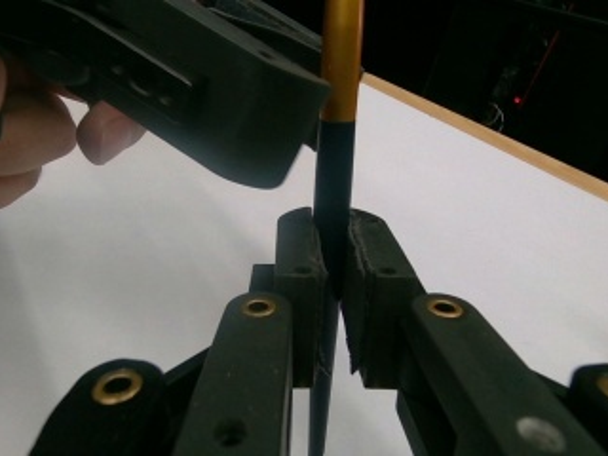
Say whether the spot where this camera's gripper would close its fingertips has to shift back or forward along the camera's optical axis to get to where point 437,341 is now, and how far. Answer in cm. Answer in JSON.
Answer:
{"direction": "back", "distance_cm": 5.0}

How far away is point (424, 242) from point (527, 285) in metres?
0.07

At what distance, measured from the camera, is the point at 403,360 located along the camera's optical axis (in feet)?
0.25

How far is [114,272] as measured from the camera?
0.720ft

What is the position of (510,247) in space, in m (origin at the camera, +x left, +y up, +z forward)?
(-0.145, -0.014, 0.294)

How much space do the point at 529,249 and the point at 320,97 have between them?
0.27 meters

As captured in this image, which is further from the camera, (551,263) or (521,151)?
(521,151)

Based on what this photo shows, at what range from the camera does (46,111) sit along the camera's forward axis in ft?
0.43

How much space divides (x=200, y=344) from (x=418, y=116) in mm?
377

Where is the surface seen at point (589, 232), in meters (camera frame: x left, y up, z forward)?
(-0.222, -0.004, 0.325)

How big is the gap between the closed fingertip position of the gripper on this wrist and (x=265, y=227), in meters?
0.16

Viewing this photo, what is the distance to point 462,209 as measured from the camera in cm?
32.4

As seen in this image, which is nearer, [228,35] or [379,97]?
[228,35]

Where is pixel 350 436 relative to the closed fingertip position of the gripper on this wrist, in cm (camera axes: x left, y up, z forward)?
(-1.4, -7.9, 5.7)

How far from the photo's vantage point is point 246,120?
0.07 m

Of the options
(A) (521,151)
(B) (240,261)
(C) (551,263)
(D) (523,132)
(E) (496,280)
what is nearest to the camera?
(B) (240,261)

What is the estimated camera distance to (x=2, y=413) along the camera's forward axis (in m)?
0.15

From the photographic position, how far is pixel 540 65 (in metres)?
1.74

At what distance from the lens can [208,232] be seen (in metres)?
0.26

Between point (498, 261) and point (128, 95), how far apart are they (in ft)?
0.86

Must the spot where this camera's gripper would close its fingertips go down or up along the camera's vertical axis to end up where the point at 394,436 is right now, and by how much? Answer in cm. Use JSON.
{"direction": "down", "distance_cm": 8.0}

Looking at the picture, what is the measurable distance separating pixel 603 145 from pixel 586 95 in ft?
0.67

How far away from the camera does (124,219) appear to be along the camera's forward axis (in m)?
0.26

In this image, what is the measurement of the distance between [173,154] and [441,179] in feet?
0.74

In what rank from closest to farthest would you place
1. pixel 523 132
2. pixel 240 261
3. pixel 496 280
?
pixel 240 261
pixel 496 280
pixel 523 132

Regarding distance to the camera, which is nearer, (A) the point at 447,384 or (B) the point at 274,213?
(A) the point at 447,384

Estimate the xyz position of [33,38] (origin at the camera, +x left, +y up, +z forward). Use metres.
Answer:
(0.049, 0.034, 0.073)
